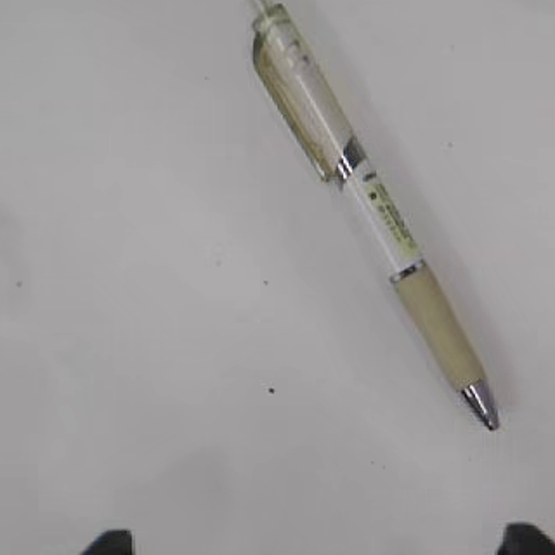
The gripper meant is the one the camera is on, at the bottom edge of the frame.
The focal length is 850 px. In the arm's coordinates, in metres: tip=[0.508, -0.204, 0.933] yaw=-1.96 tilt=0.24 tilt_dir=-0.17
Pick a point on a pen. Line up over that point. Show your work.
Pen: at (293, 80)
Spot straight below the gripper: (327, 370)
Offset right in the image ~ -0.009 m
Offset up in the image ~ 0.084 m
Image right, in the arm's axes = (cos(yaw), sin(yaw)) = (cos(-1.96), sin(-1.96)) = (-0.379, -0.925)
Image up, in the arm's axes = (-sin(yaw), cos(yaw)) = (0.925, -0.379)
Move = offset right * image right + offset up * image up = -0.009 * (-0.379, -0.925) + 0.084 * (0.925, -0.379) = (0.081, -0.024) m
New position = tip + move = (0.508, -0.204) + (0.081, -0.024) = (0.589, -0.228) m
Distance to move = sqrt(0.081**2 + (-0.024)**2) = 0.084 m
Lined up already (within 0.02 m)? 0.084 >= 0.02, so no
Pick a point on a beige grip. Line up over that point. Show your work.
Beige grip: at (422, 293)
Spot straight below the gripper: (327, 370)
Offset right in the image ~ 0.028 m
Offset up in the image ~ 0.024 m
Image right, in the arm's axes = (cos(yaw), sin(yaw)) = (cos(-1.96), sin(-1.96)) = (-0.379, -0.925)
Image up, in the arm's axes = (-sin(yaw), cos(yaw)) = (0.925, -0.379)
Move = offset right * image right + offset up * image up = 0.028 * (-0.379, -0.925) + 0.024 * (0.925, -0.379) = (0.012, -0.035) m
New position = tip + move = (0.508, -0.204) + (0.012, -0.035) = (0.520, -0.239) m
Distance to move = sqrt(0.012**2 + (-0.035)**2) = 0.037 m
Lined up already (within 0.02 m)? 0.037 >= 0.02, so no
